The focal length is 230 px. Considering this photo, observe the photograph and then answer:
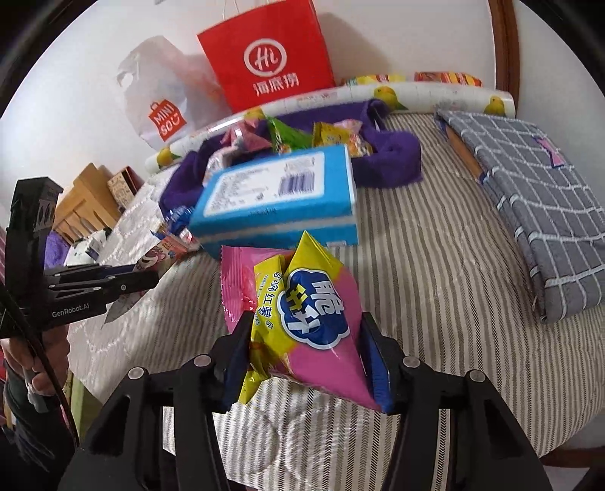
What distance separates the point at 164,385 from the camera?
63 millimetres

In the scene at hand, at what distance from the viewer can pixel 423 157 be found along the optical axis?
265 millimetres

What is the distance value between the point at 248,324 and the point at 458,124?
0.345m

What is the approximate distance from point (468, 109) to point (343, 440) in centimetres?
53.0

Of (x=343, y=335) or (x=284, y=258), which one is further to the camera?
(x=284, y=258)

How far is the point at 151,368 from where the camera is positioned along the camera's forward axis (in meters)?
0.181

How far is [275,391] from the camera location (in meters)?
0.151

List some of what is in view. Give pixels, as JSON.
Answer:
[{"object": "folded cloth", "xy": [529, 211]}]

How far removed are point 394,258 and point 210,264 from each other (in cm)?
18.9

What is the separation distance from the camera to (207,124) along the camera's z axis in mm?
429

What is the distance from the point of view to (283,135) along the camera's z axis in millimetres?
281

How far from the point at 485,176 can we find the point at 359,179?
6.22 inches

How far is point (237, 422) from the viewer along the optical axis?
0.458 ft

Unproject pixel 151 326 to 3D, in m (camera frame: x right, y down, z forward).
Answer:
(-0.176, 0.079, 0.212)

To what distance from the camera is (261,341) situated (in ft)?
0.322

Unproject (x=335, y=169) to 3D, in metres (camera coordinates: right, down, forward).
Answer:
(0.024, -0.075, 0.187)

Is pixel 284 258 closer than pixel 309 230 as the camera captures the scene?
Yes

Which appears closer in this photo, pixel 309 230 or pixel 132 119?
pixel 309 230
